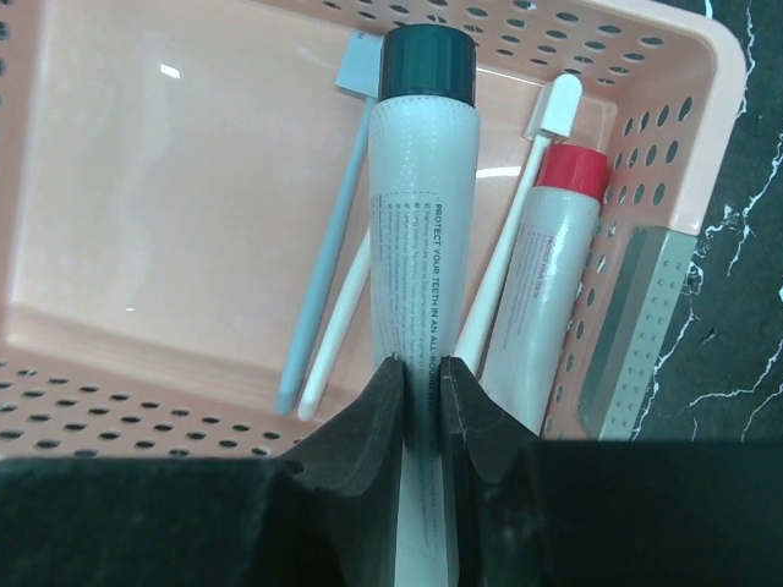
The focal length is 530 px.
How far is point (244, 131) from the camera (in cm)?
24.8
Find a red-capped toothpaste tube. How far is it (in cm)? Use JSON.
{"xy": [560, 214], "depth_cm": 22.3}
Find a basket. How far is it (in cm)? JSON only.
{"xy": [138, 125], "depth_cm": 24.8}
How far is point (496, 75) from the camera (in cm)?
23.9
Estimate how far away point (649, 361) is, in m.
0.181
